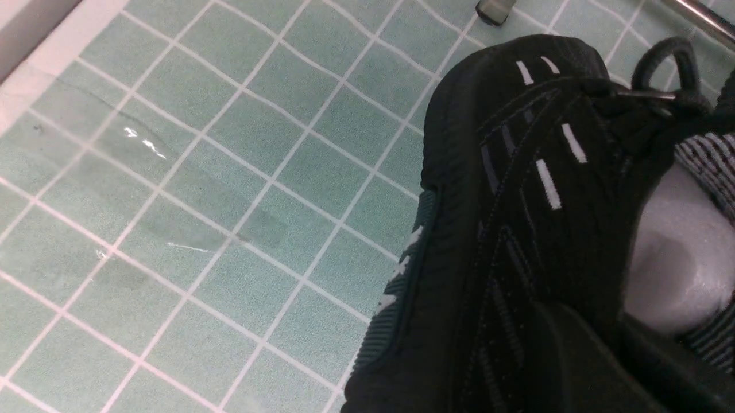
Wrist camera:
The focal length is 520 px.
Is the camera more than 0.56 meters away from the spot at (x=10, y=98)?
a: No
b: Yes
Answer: a
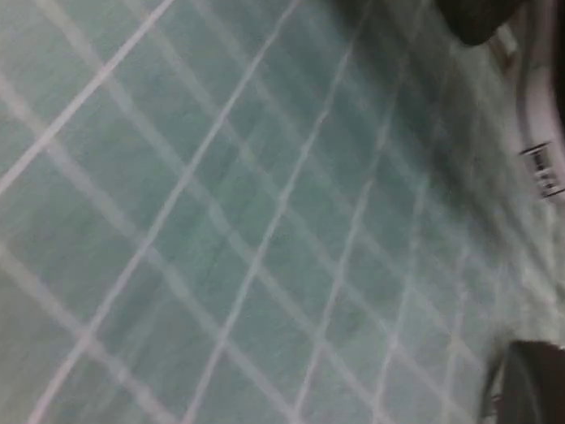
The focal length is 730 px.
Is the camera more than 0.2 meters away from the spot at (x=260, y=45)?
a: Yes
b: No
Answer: a
